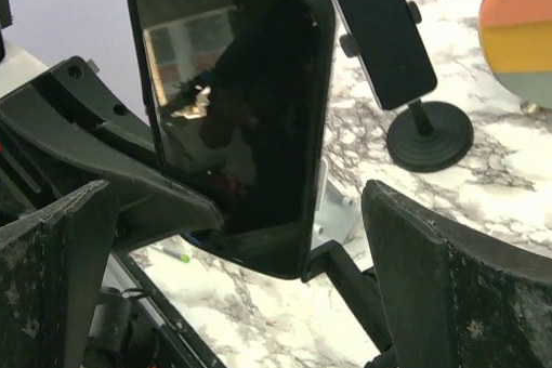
**Question:** The marble at <287, 336> within 19 centimeters of the fingers' ends? Answer yes or no.
**Answer:** No.

